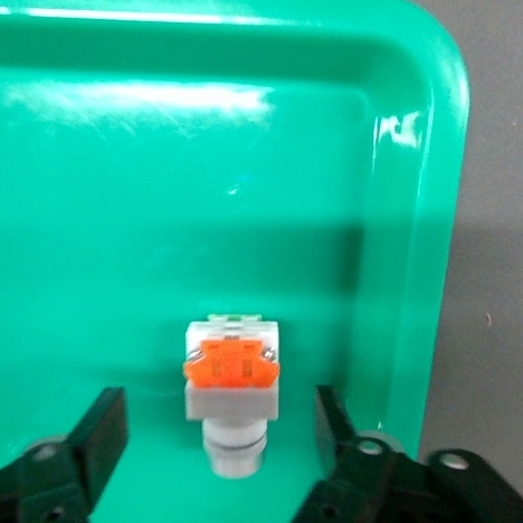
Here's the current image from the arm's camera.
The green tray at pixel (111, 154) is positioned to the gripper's left.
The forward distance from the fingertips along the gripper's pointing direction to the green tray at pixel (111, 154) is 2.3 cm.
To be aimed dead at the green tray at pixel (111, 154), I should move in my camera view up.
